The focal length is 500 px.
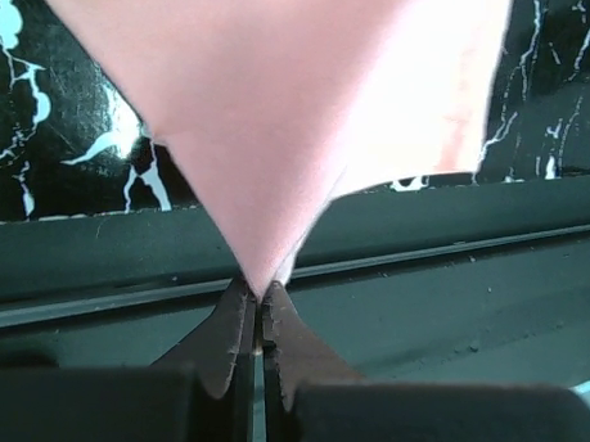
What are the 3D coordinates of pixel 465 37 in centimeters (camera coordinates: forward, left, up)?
(21.6, -7.2, 7.7)

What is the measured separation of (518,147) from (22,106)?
241 millimetres

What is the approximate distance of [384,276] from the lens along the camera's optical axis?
0.255 metres

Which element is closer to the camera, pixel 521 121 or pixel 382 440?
pixel 382 440

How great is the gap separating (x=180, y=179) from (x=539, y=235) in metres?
0.233

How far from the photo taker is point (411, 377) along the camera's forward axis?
0.284 metres

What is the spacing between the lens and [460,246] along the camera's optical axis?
282 mm

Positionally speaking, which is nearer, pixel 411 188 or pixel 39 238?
pixel 39 238

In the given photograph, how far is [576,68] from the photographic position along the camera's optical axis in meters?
0.281

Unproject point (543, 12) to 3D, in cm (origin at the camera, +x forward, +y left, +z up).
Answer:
(25.7, -12.3, 10.4)

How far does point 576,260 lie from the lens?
334 mm

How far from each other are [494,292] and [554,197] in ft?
0.226

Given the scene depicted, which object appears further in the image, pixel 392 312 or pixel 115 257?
pixel 392 312

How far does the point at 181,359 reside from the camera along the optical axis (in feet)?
0.279

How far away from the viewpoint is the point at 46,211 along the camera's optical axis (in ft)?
0.551

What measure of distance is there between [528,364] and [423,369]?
0.322ft

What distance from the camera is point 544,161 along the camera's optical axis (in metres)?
0.291
